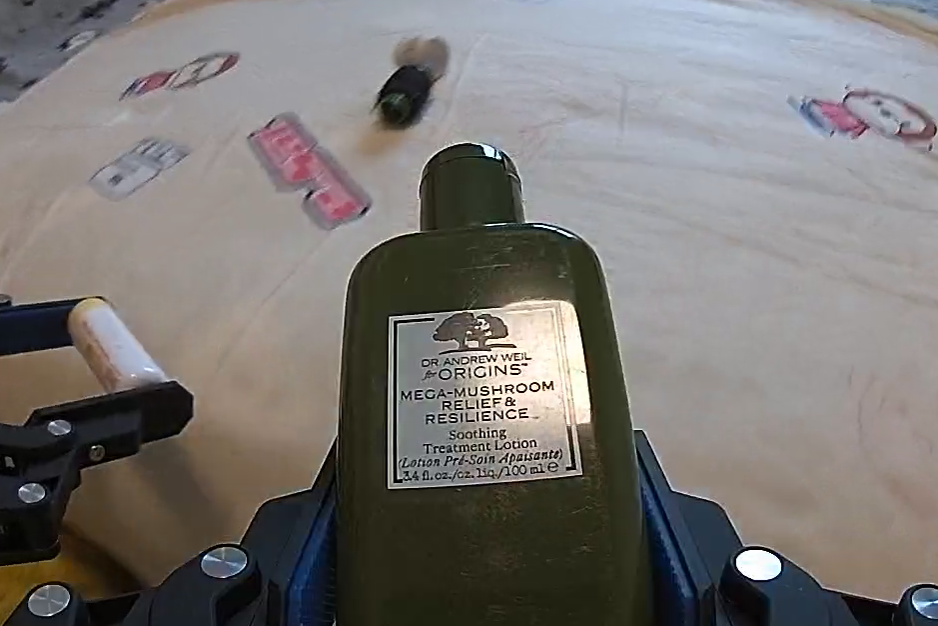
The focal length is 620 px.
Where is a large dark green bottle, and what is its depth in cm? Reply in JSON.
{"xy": [488, 507], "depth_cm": 8.5}
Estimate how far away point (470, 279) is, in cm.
10.5
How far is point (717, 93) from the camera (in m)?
0.39
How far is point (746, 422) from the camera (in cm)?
19.5
